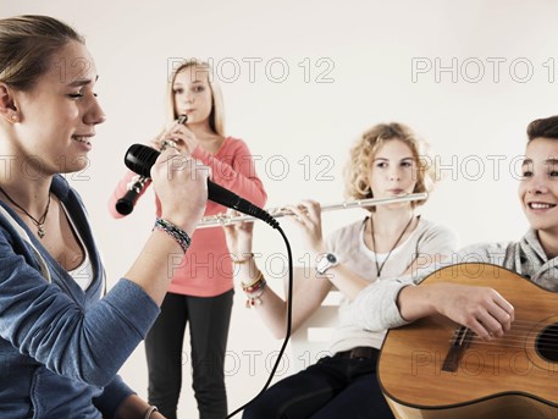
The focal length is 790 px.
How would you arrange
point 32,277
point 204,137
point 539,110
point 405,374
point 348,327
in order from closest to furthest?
1. point 32,277
2. point 405,374
3. point 348,327
4. point 204,137
5. point 539,110

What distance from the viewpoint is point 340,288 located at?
2120mm

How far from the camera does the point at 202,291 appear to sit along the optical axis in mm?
2427

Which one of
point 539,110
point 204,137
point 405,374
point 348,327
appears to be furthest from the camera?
point 539,110

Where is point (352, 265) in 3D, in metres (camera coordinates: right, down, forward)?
(0.21, 0.16, 2.25)

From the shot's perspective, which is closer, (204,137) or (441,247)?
(441,247)

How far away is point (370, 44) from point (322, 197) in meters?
0.68

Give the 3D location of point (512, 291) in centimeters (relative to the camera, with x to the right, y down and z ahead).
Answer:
(49, 17, 168)

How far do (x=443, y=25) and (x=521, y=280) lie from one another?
72.2 inches

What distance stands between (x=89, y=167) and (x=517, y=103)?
5.99 feet

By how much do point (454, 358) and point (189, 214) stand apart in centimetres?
78

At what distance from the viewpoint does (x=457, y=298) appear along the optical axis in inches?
63.7

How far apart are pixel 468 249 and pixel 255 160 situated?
1.60 m

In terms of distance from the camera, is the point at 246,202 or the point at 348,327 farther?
the point at 348,327

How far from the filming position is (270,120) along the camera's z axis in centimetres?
338

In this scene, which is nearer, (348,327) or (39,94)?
(39,94)

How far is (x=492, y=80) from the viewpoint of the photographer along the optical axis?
3.26 m

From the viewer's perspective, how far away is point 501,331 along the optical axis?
1.59m

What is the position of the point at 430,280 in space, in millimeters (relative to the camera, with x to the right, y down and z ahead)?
(340, 159, 1780)

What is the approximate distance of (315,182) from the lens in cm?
341

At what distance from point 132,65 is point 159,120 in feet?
0.88

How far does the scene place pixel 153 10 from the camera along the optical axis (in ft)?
11.3

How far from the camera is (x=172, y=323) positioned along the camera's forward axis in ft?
8.06
